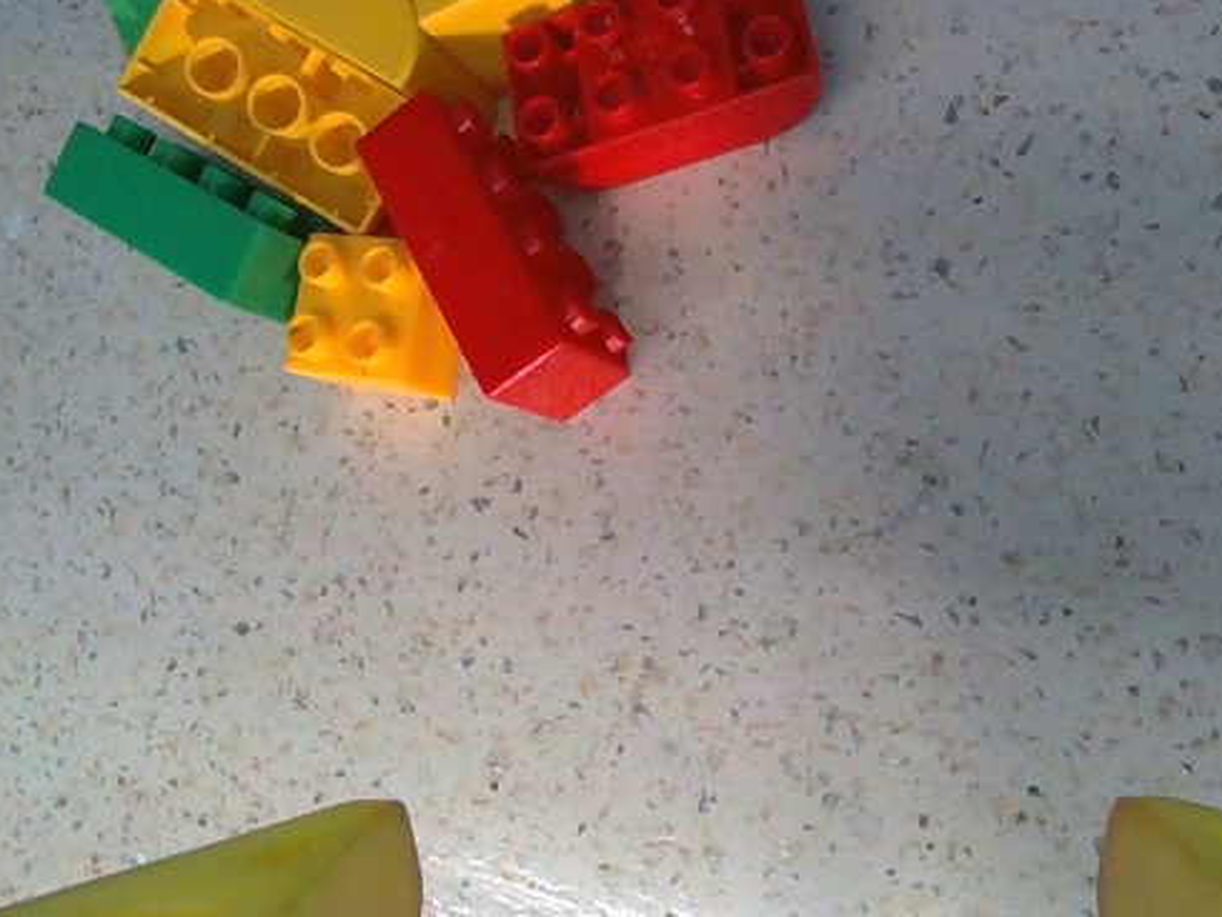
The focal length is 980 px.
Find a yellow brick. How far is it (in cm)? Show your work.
Location: (369, 326)
Edge pixels: (369, 386), (387, 239)
Apparent size = √((387 − 369)² + (386 − 239)²) = 148 px
True size ≈ 3.1 cm
Depth = focal length × true size / apparent size = 980 × 3.1 / 148 = 20.5 cm
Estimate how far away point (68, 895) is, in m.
0.071
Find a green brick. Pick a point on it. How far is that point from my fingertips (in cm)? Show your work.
Where the fingertips would meet: pixel (757, 850), depth ≈ 9.3 cm
Green brick: pixel (191, 214), depth ≈ 20.8 cm
Forward = object depth − fingertip depth = 20.8 − 9.3 = 11.5 cm
Right of the fingertips ≈ -12.0 cm
Down from the fingertips ≈ -9.3 cm
Distance = √(forward² + right² + down²) = √(11.5² + (-12.0)² + (-9.3)²) = 19.0 cm
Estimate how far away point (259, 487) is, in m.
0.236
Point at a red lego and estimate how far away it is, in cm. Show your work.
Location: (669, 73)
Edge pixels: (517, 120), (807, 23)
Apparent size = √((807 − 517)² + (120 − 23)²) = 306 px
True size ≈ 6.0 cm
Depth = focal length × true size / apparent size = 980 × 6.0 / 306 = 19.2 cm
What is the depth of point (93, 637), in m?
0.247
